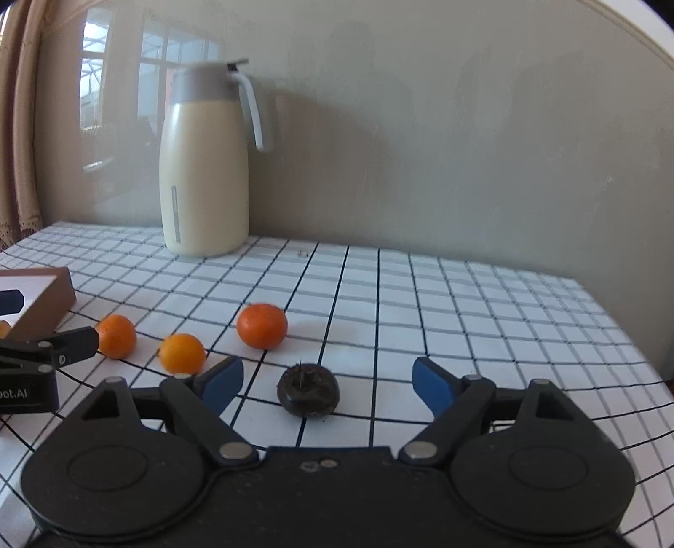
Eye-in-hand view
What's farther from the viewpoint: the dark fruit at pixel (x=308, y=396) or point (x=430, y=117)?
Point (x=430, y=117)
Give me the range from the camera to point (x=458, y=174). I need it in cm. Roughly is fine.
44 cm
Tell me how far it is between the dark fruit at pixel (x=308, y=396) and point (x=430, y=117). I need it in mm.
419 mm
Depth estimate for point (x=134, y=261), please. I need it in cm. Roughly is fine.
40 cm
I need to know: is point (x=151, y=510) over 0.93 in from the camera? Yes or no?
Yes
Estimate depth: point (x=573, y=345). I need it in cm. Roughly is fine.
29 cm
